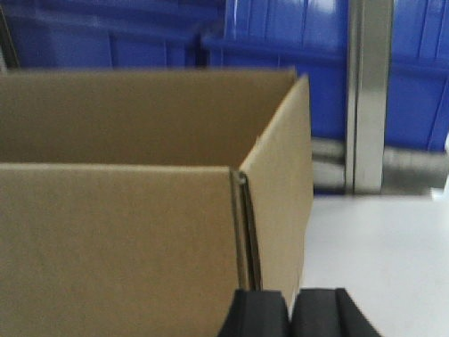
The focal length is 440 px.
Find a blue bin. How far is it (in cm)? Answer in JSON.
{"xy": [424, 88], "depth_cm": 79.5}
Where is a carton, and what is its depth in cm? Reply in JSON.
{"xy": [157, 187], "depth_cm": 23.2}
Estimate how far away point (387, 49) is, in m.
0.72
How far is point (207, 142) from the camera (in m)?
0.50
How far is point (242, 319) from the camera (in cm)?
9.4
